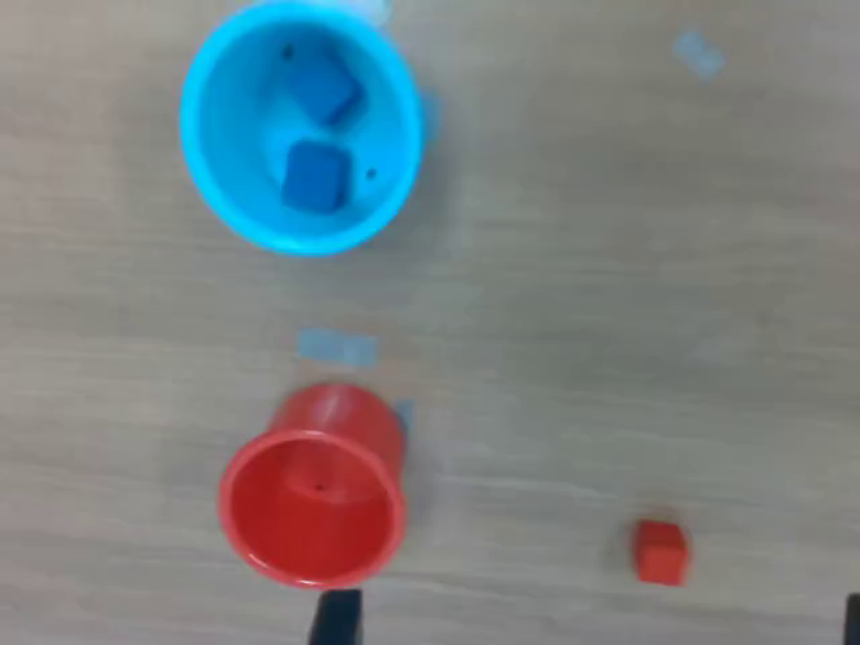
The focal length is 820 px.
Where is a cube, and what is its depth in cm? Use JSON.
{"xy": [317, 167], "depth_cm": 38.3}
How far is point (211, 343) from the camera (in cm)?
45.6
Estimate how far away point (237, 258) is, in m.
0.435
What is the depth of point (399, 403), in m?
0.463
